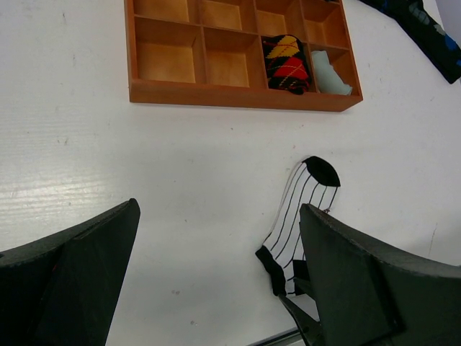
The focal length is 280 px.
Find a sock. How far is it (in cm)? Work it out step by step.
Position in the image: (314, 184)
Endpoints: (273, 292), (318, 158)
Size in the image = sqrt((318 - 273)^2 + (292 - 158)^2) = 141 px
Physical size: about 20.0 cm
Distance = focal length * physical size / size in the image = 280 * 20.0 / 141 = 39.7 cm
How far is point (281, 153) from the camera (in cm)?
42.1
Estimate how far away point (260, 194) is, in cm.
39.5
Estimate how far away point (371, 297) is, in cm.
7.5
